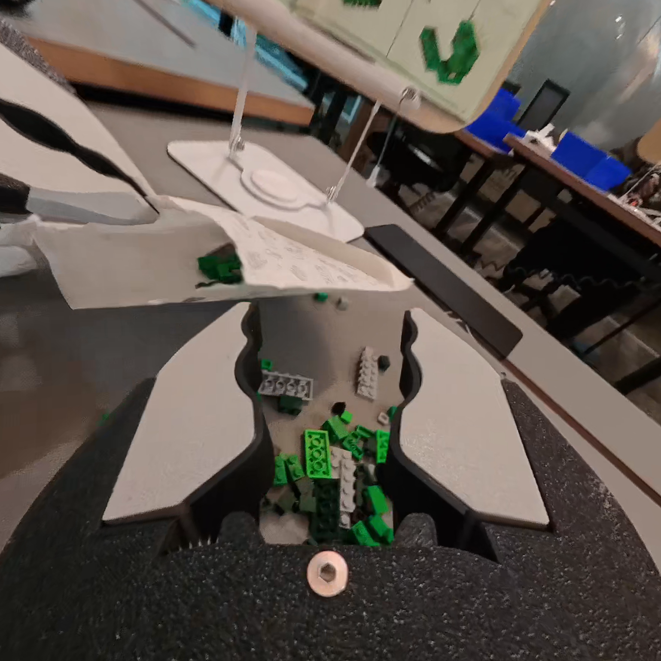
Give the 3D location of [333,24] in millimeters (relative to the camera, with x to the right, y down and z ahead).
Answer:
(3, -270, 310)

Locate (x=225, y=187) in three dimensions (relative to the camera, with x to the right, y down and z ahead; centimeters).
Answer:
(-12.1, -16.4, 40.0)

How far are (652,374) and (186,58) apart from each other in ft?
6.79

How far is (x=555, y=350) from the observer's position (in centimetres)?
48.9

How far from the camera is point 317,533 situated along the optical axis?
18.8 centimetres

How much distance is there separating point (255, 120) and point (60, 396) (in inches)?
22.40

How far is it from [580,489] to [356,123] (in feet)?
10.16

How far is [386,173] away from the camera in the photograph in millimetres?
2954

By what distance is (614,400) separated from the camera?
1.512 ft

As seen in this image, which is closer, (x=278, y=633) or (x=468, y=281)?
(x=278, y=633)

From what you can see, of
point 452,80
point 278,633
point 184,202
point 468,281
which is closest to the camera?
point 278,633

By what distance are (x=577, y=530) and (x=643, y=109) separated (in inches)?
158.18

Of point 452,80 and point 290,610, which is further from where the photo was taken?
point 452,80

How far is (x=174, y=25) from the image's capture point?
61.8cm

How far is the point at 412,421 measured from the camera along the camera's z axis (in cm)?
7.8

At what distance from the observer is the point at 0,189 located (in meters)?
0.13

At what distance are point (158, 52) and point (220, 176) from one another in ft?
0.77

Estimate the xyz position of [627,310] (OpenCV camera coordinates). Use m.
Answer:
(2.788, -0.184, 3.242)

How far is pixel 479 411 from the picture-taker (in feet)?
0.27

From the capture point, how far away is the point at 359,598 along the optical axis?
0.05 m

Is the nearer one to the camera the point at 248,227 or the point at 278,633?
the point at 278,633

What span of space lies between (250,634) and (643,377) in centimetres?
214.2

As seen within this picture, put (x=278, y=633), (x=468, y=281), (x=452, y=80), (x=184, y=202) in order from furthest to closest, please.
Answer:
(x=468, y=281)
(x=452, y=80)
(x=184, y=202)
(x=278, y=633)
